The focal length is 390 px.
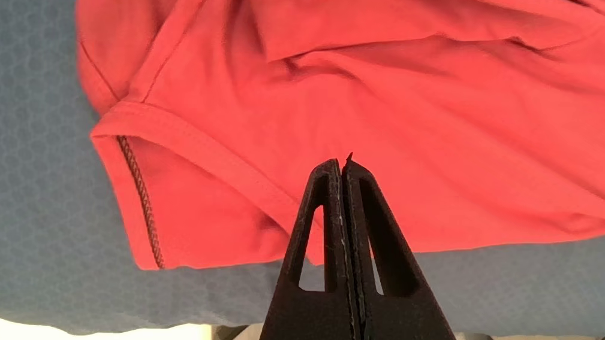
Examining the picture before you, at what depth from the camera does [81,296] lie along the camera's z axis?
8.58 inches

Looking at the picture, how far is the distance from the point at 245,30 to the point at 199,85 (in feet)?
0.11

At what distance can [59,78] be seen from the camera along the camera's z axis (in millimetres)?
181

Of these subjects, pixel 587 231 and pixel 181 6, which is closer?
pixel 181 6

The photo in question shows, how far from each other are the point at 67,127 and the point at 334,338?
170 mm

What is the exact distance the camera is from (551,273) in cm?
26.4

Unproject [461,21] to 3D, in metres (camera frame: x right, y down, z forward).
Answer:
(0.080, -0.075, 0.199)

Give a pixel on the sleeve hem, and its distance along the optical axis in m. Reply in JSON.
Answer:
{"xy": [132, 189], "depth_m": 0.182}

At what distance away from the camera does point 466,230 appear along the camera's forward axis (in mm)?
221

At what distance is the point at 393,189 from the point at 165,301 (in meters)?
0.15

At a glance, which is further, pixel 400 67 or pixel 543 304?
pixel 543 304

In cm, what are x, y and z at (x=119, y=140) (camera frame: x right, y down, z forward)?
(-8.4, -1.3, 18.0)

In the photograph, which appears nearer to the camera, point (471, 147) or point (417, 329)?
point (417, 329)

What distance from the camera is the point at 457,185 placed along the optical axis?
214mm

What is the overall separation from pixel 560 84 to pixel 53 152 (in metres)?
0.27

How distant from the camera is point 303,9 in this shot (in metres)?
0.17

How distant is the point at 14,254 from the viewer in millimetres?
203

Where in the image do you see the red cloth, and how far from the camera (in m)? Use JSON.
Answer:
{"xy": [461, 115], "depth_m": 0.207}

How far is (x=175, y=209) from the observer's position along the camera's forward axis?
18.9cm
